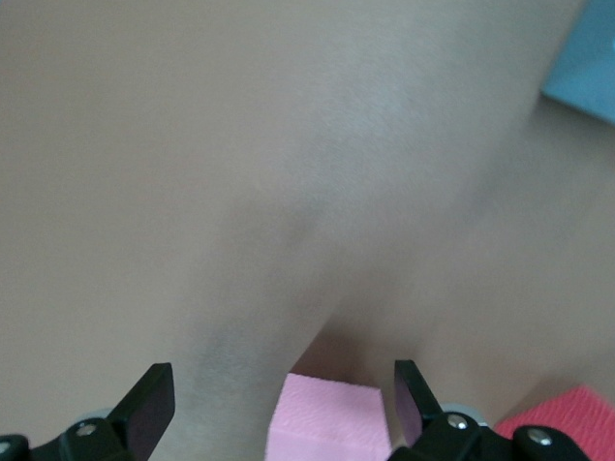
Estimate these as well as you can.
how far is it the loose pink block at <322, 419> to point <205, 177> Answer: 15.7 cm
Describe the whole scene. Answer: A plain, greyish-beige surface with soft shadows fills most of the view. Two black gripper fingers reach in from the bottom edge, with a light pink block between them and a reddish-pink block partly hidden at the lower right. Part of a blue object shows in the top right corner.
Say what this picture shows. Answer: A wrist or gripper camera view shows black gripper fingers near a light pink block on a plain surface, with a reddish-pink block and a blue object at the edges.
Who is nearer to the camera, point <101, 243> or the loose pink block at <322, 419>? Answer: the loose pink block at <322, 419>
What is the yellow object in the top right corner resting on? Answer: It's blue, not yellow, and rests on a plain greyish-beige surface.
